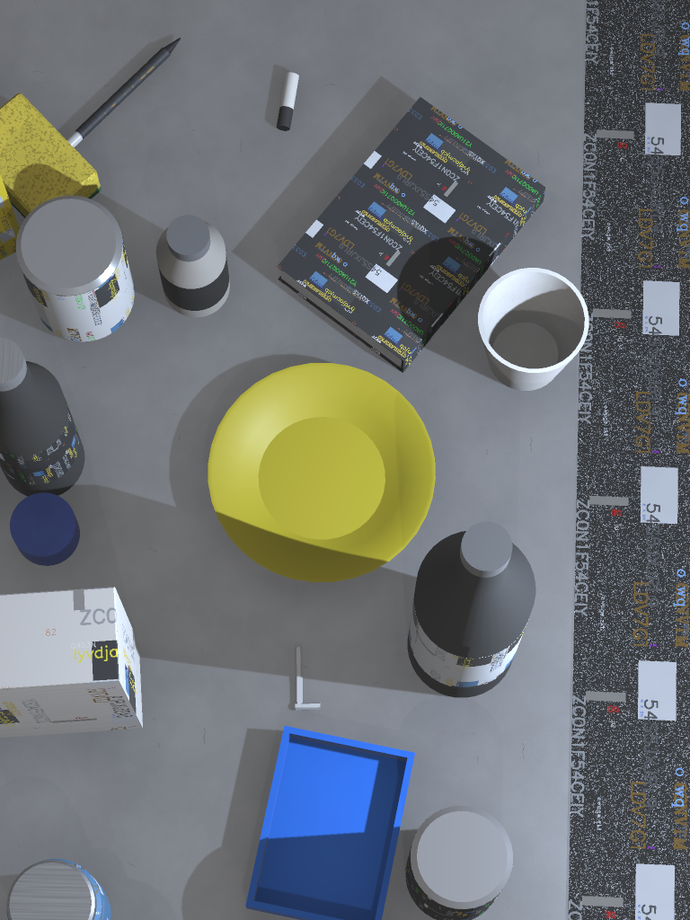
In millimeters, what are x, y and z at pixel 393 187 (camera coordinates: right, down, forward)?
(36, -200, 1740)

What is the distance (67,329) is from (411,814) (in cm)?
42.4

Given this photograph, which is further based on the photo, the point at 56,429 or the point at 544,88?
the point at 544,88

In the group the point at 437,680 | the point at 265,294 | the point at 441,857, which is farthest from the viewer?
the point at 265,294

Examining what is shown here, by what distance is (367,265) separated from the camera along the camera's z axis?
172.4cm

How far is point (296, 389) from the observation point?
5.618 ft

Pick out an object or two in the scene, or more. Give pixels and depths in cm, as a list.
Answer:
- plate (322,473): 170.7 cm
- book (411,234): 173.1 cm

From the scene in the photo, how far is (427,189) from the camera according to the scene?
1.740 meters

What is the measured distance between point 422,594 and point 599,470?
89.1 centimetres

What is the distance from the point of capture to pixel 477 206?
1737mm

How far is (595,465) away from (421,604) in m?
0.890

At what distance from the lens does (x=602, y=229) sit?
95.35 inches

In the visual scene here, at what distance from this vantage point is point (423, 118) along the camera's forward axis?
175.5cm

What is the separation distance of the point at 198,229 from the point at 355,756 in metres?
0.383

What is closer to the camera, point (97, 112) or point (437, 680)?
point (437, 680)

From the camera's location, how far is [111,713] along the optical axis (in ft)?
5.232

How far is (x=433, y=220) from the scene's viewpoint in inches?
68.25

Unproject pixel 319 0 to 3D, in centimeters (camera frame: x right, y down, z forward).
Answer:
(-2.0, -35.1, 181.1)
